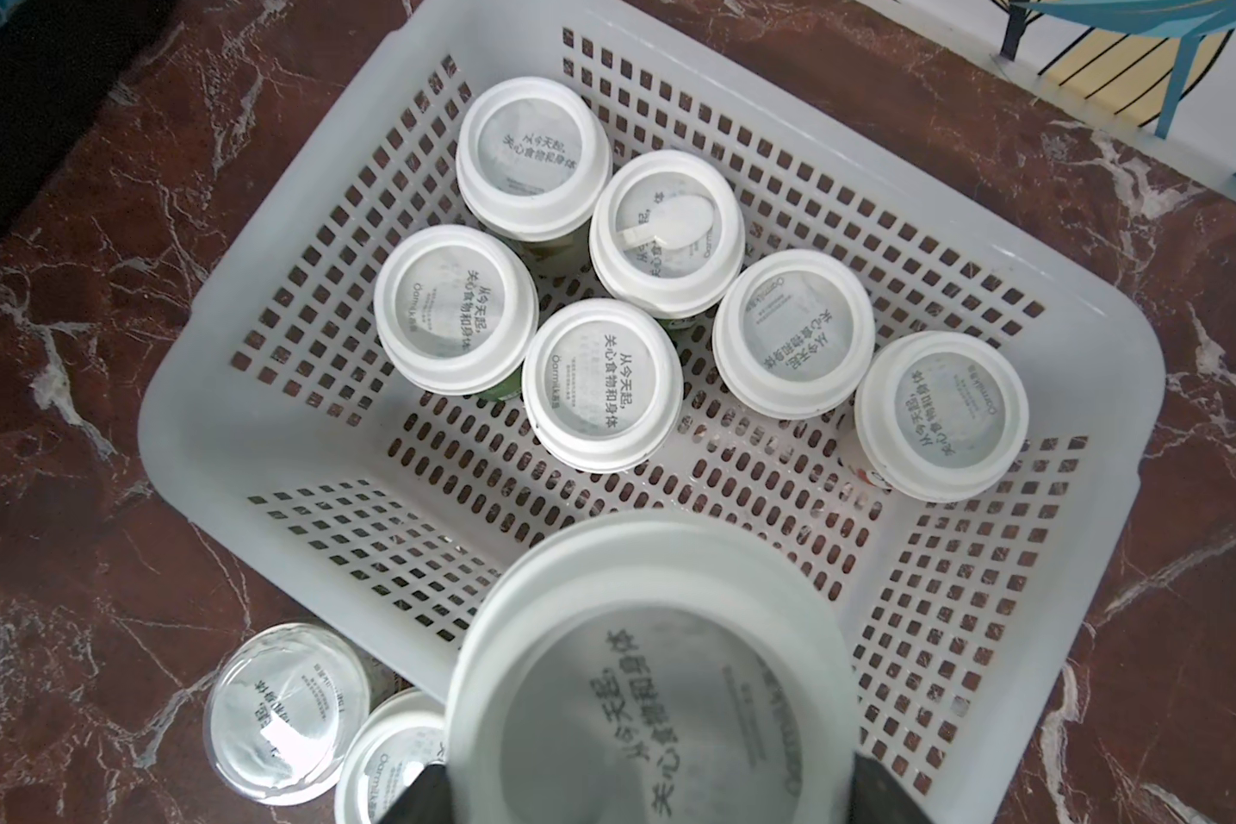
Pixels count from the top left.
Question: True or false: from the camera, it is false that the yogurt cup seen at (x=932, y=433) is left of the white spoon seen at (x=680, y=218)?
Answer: True.

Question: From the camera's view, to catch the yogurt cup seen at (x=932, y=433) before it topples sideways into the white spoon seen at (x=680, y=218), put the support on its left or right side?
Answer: Left.

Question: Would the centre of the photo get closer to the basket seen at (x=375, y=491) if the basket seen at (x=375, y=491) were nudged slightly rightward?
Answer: Yes.

